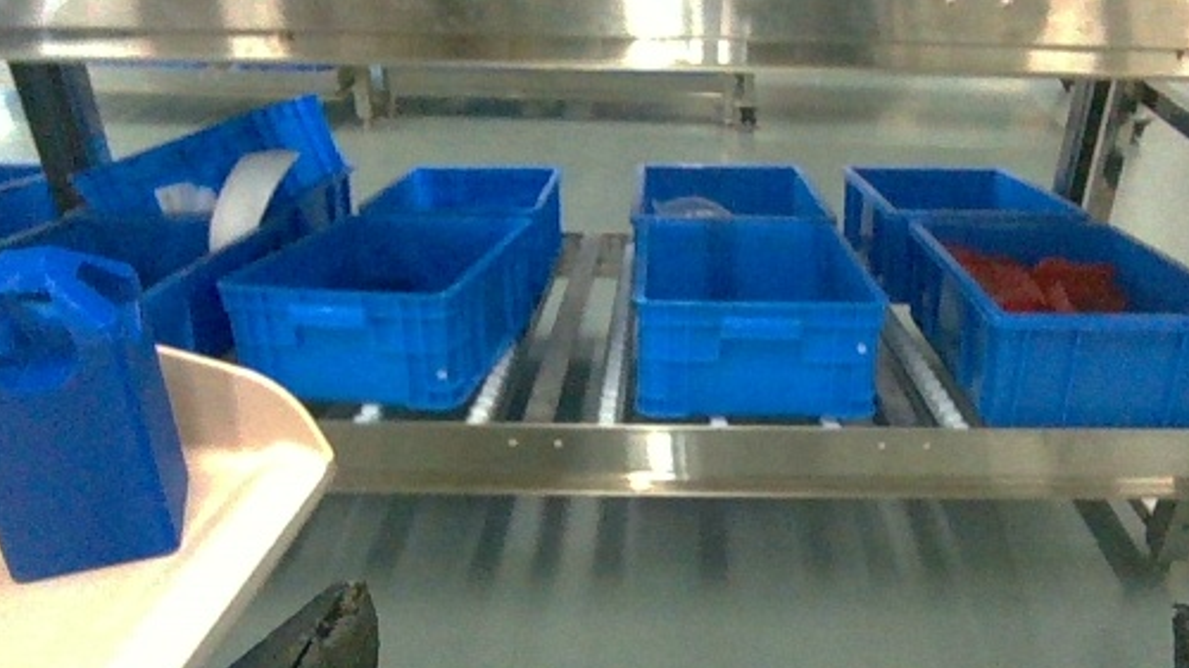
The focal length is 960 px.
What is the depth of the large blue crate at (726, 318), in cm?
123.8
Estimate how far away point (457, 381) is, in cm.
121.1
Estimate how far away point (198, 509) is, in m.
0.290
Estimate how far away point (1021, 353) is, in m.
1.141
